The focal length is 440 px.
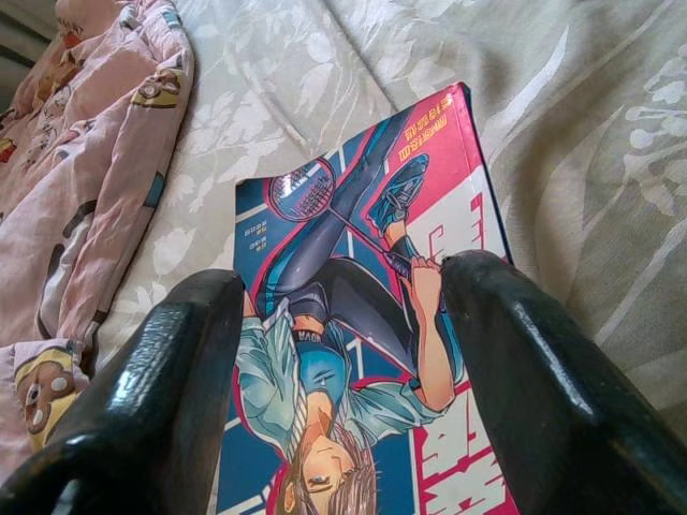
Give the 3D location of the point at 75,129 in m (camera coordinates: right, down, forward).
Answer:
(-0.375, -0.178, 0.605)

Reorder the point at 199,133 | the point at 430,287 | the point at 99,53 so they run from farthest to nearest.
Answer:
1. the point at 99,53
2. the point at 199,133
3. the point at 430,287

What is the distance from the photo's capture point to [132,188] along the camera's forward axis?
399 millimetres

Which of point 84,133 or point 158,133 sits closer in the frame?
point 158,133

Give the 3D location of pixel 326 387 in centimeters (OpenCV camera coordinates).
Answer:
(-0.6, 6.2, 19.9)

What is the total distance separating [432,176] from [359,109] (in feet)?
0.298

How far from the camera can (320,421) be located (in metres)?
0.194

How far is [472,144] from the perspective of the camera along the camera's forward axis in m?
0.197

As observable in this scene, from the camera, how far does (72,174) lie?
0.409 meters

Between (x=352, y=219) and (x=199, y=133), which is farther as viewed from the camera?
(x=199, y=133)

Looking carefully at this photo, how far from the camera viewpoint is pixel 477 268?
9.1cm

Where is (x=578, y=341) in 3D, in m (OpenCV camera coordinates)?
(0.036, 0.013, 0.064)

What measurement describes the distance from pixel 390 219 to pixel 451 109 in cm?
6.2

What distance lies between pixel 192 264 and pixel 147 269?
0.068 m

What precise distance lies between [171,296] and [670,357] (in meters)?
0.159

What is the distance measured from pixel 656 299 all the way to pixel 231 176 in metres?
0.288

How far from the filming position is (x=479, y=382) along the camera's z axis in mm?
91

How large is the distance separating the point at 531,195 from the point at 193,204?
0.907 ft

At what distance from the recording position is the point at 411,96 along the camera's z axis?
245 millimetres

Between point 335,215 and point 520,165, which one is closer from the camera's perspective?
point 520,165

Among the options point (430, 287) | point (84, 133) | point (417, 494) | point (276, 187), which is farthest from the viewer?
point (84, 133)

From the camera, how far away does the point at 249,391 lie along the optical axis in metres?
0.222

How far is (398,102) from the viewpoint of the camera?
24.9 cm
